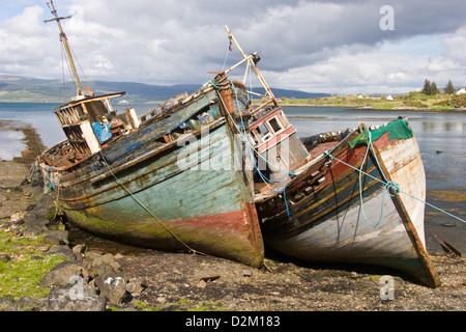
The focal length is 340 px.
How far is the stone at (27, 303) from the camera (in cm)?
593.2
